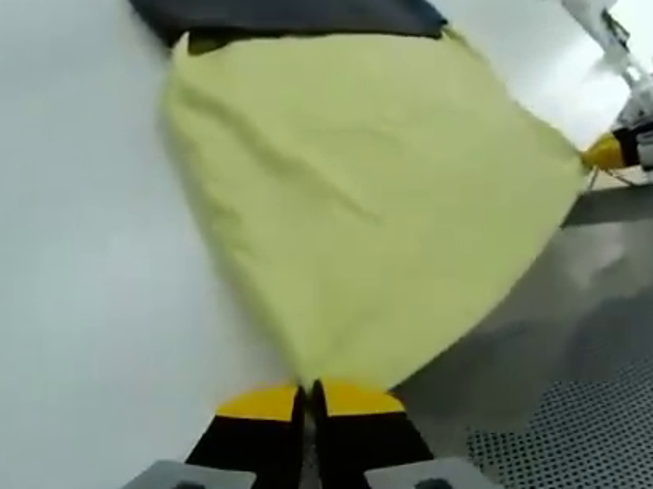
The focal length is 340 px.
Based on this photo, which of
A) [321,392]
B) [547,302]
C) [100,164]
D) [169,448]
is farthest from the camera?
[547,302]

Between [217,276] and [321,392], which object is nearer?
[321,392]

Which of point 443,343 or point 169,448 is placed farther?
point 443,343

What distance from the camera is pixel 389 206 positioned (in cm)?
19.7

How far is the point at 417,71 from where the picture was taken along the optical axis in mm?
275

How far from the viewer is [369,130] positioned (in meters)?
0.223

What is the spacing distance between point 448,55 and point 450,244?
0.238 meters

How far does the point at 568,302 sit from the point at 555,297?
0.024 meters

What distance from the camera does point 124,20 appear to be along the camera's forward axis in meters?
0.189

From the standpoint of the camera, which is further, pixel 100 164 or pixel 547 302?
pixel 547 302

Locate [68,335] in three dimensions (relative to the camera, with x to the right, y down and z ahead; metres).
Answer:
(-0.121, 0.045, 0.123)

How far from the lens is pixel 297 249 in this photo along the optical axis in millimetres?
169

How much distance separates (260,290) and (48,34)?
0.264 meters

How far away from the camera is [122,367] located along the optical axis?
129mm

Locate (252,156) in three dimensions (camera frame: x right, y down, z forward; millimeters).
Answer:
(-41, -48, 180)

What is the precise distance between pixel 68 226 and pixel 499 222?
0.271m

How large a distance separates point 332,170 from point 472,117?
0.553ft

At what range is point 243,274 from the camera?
0.526 feet

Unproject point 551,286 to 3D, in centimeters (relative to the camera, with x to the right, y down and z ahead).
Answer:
(19.5, 3.9, 24.8)

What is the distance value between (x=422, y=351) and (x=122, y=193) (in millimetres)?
176

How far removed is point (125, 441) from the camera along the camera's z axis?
0.118m

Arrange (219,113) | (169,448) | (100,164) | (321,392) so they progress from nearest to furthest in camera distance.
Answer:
(321,392) → (169,448) → (100,164) → (219,113)

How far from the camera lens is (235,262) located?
162 millimetres
